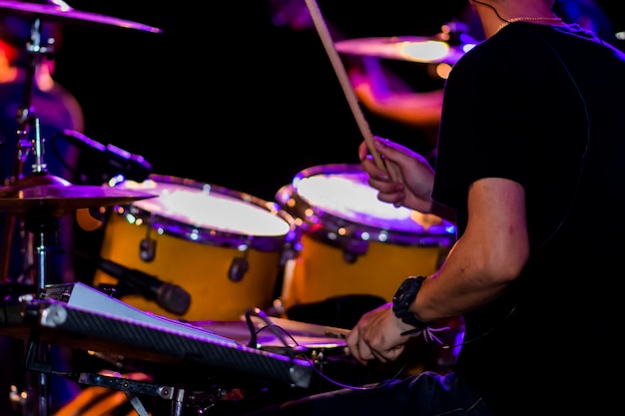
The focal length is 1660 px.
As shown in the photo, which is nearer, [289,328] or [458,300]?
[458,300]

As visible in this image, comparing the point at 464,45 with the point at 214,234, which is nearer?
the point at 214,234

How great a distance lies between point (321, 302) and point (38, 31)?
1.31 meters

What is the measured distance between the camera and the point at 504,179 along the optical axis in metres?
3.06

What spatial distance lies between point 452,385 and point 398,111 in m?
5.96

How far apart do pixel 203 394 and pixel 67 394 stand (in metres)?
3.84

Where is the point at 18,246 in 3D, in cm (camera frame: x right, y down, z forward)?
(-126, 17, 709)

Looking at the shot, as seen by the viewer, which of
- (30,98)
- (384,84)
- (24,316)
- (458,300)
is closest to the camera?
(24,316)

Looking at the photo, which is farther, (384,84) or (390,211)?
(384,84)

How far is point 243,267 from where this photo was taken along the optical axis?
19.3 feet

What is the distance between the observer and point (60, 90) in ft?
25.1

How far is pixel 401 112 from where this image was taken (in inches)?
367

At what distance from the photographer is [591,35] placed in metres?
3.59

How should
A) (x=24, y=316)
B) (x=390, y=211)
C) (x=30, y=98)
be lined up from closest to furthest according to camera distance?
(x=24, y=316)
(x=30, y=98)
(x=390, y=211)

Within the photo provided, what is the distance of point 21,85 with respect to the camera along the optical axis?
24.2ft

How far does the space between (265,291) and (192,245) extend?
0.49 meters

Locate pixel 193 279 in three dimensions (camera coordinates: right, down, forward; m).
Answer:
(-0.42, 0.25, 5.80)

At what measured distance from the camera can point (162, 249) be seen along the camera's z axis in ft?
19.0

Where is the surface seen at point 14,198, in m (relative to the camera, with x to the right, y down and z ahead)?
(-0.71, -0.02, 3.94)

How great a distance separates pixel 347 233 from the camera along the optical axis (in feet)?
20.1

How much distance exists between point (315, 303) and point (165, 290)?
42.1 inches

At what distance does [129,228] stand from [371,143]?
1708 millimetres

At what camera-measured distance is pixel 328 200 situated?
264 inches
